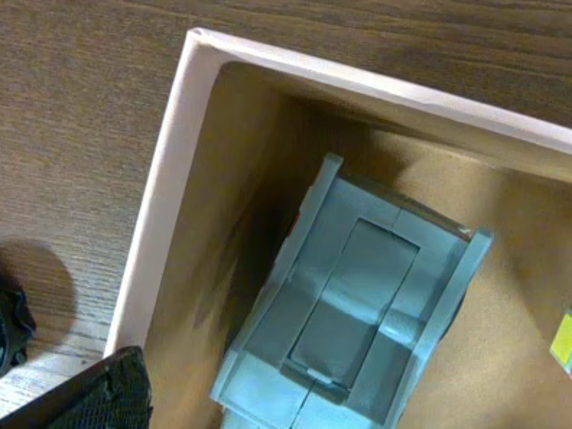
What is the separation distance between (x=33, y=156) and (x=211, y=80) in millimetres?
156

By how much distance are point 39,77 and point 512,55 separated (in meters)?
0.198

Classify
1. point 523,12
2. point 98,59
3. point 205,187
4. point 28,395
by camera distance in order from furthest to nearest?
point 28,395, point 98,59, point 523,12, point 205,187

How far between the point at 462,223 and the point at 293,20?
104 millimetres

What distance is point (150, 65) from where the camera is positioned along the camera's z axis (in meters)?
0.203

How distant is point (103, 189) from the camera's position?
21.4 centimetres

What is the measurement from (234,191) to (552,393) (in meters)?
0.145

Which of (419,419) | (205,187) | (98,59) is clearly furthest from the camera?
(98,59)

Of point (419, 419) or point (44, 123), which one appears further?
point (44, 123)

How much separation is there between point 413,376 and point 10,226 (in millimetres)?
194

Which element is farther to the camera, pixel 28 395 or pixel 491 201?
pixel 28 395

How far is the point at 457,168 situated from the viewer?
0.172 metres

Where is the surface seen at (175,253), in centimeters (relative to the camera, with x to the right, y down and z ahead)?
(-2.4, 0.8, 10.7)

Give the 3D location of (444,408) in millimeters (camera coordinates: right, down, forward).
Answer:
(63, 77, 182)

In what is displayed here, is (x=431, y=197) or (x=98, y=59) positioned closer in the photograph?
(x=431, y=197)

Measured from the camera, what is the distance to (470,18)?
0.167m

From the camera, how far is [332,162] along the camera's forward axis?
0.117 meters

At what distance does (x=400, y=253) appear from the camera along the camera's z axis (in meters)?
0.117

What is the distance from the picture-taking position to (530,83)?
163mm

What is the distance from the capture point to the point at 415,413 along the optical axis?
0.186m

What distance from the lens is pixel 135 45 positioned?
0.669 ft

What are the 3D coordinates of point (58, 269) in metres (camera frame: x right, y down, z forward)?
(-0.100, 0.024, 0.223)

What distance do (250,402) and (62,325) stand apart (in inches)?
5.52
